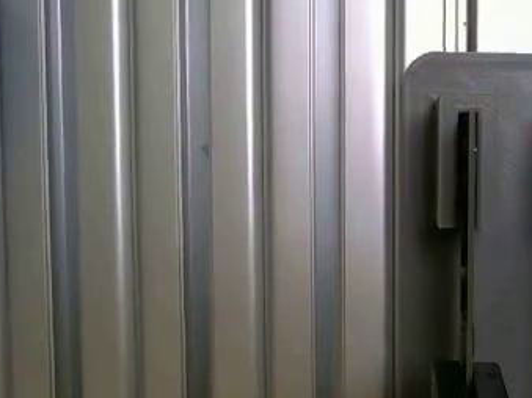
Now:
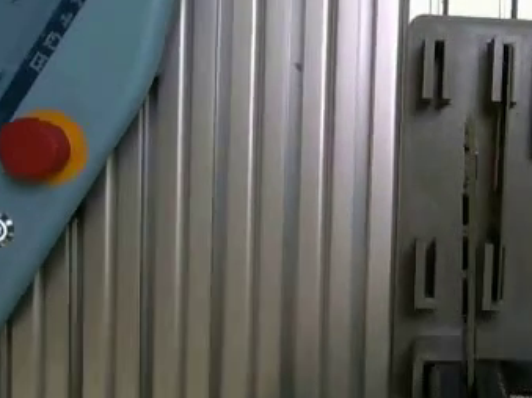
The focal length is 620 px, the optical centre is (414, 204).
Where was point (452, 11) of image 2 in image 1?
[485, 41]
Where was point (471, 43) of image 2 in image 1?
[525, 101]
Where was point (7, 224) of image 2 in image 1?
out of view
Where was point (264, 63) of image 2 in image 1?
[137, 149]
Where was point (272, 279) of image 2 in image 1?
out of view
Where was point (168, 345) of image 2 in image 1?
out of view
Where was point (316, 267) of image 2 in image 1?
out of view
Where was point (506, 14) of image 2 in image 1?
out of view
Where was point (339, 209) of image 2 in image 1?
out of view
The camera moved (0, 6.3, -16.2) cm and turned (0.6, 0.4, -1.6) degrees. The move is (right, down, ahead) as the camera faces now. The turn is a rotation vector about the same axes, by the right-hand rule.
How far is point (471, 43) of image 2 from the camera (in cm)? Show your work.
Match in image 1: (525, 101)
Lens distortion: small
Without the rotation = (525, 101) rotated by (-0.6, -0.4, 1.6) degrees = (523, 111)
Shift in y = 111 − 43 = 68 px
Pixels from centre = 111 − 204 = -93 px
Depth = (focal length × move down − pixels from centre × move ahead) / shift = (620 × 6.3 − (-93) × (-16.2)) / 68 = (3906 − 1506.6) / 68 = 2399.4 / 68 = 35.3 cm
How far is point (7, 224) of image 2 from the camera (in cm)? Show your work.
Match in image 1: out of view, so can't triangulate
Depth by eye ≈ 30.8 cm
